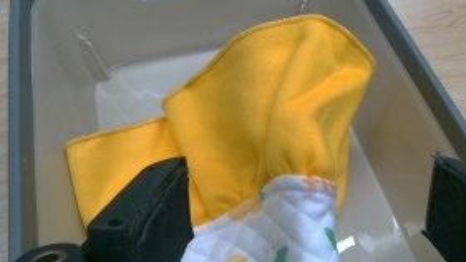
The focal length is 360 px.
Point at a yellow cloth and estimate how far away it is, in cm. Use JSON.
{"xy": [256, 123], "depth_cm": 16.0}
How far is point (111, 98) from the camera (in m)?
0.261
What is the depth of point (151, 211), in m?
0.076
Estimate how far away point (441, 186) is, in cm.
9.4
